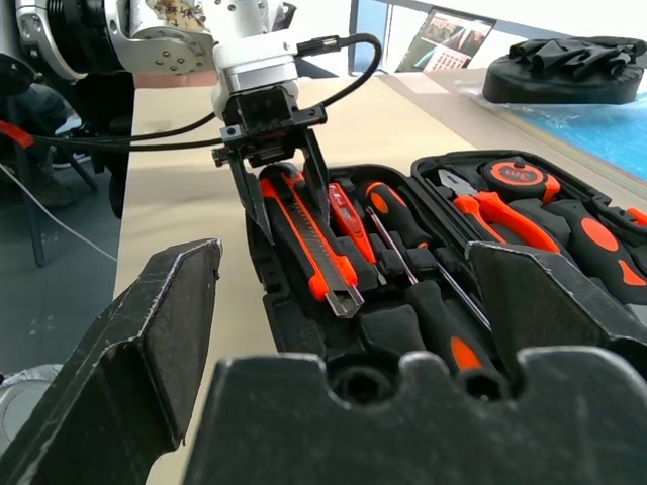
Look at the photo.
the point at (255,346) distance from viewpoint	9.3 inches.
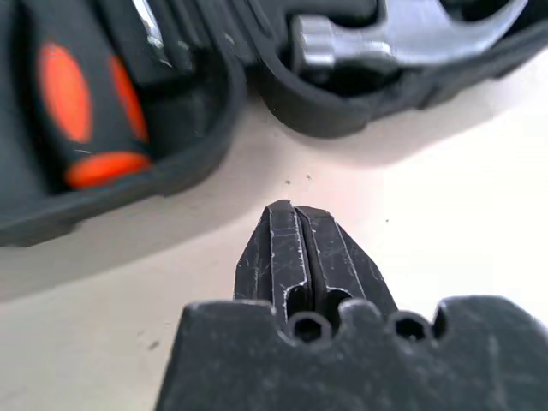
the point at (311,163) distance from viewpoint	5.5 inches.
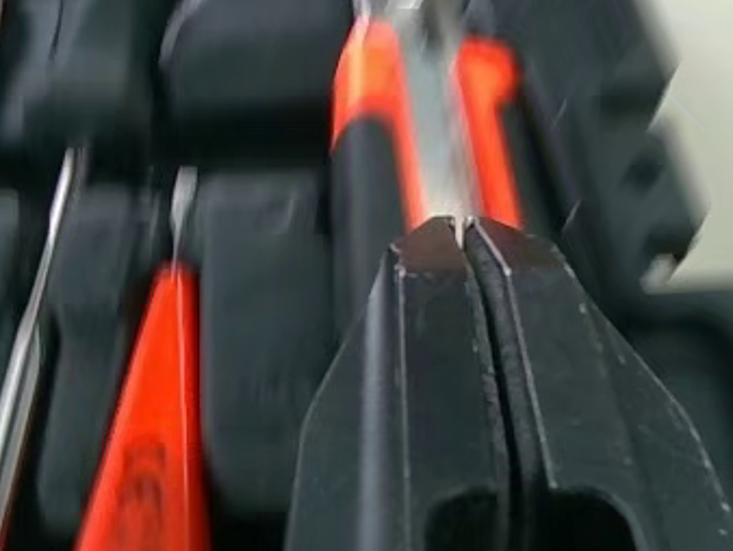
the point at (562,361) distance from viewpoint	2.5 inches.
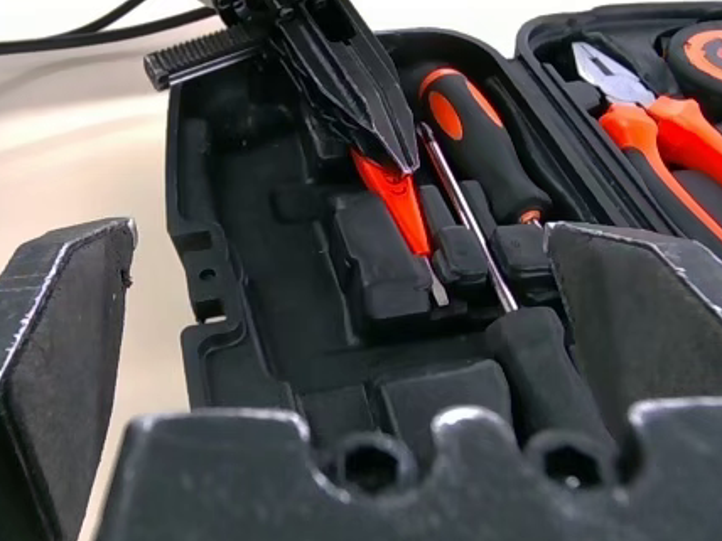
the point at (380,299) distance from viewpoint	8.1 inches.
